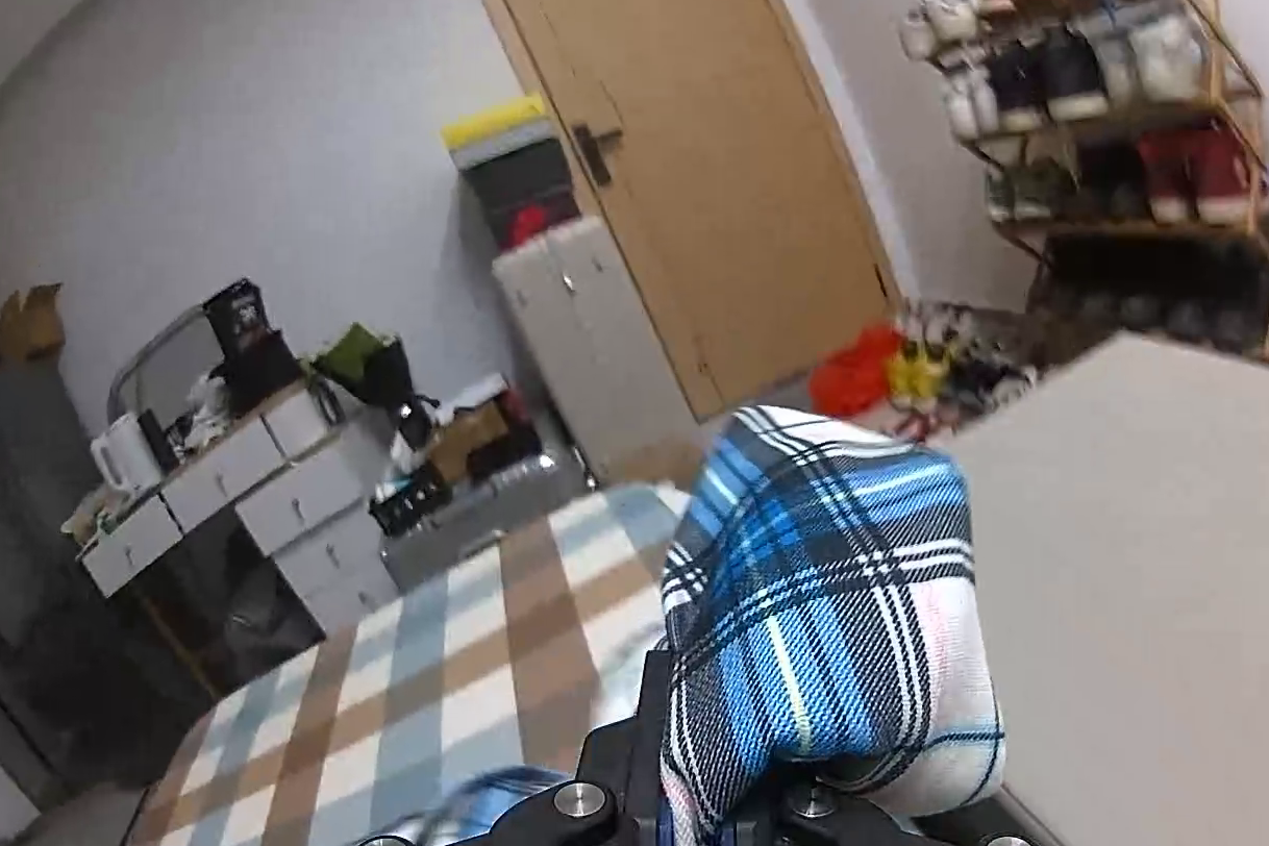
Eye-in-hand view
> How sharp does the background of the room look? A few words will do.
Blurry, with some motion blur
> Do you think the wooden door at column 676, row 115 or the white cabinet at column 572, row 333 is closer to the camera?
the white cabinet
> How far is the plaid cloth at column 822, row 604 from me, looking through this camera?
approximately 3.2 in
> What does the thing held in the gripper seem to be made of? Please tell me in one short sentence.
It seems to be made of woven fabric.
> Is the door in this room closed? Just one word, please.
Yes
